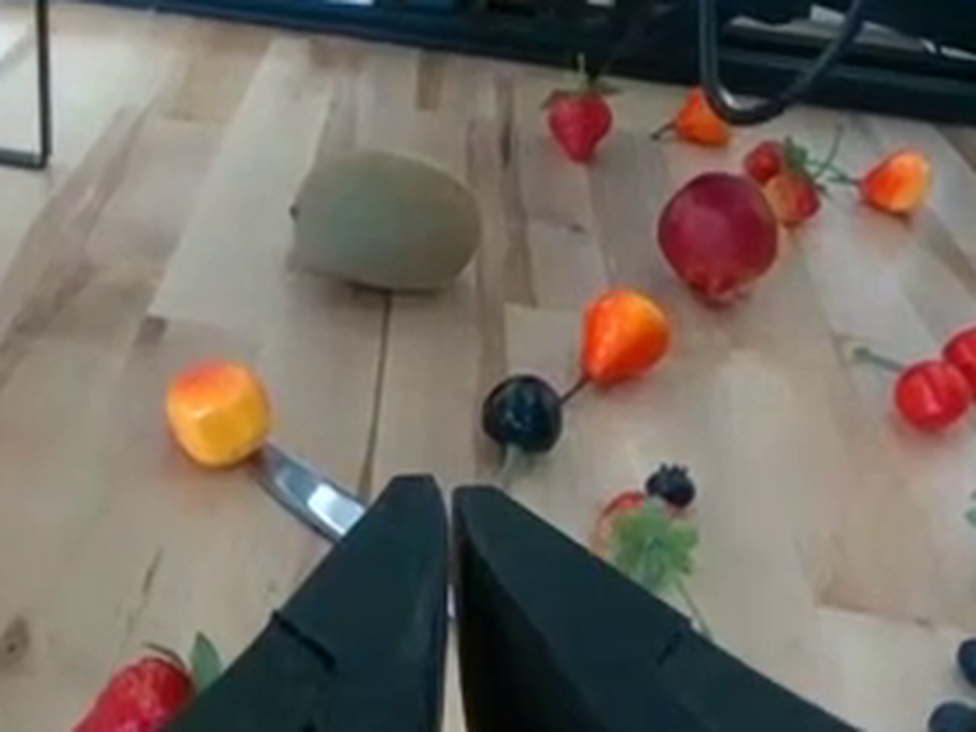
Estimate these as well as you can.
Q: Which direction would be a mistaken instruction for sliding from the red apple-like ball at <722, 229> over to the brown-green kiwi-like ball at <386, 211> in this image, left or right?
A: Right.
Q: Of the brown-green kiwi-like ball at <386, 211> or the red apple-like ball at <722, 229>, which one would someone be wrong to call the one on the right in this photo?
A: The brown-green kiwi-like ball.
